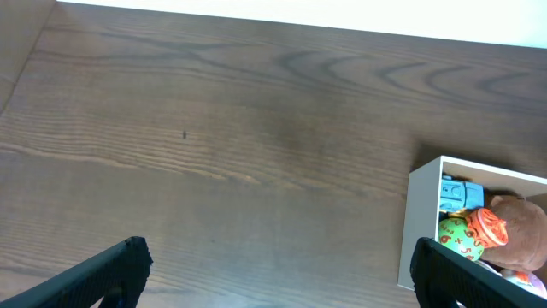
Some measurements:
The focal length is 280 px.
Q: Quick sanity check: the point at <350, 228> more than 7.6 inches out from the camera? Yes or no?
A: yes
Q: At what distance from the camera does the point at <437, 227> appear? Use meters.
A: approx. 0.362 meters
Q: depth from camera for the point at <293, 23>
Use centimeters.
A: approx. 59.1 centimeters
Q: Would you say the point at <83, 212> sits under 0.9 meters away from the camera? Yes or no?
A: yes
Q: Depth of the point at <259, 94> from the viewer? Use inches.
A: approx. 21.2 inches
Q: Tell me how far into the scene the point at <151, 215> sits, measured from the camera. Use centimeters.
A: approx. 46.7 centimeters
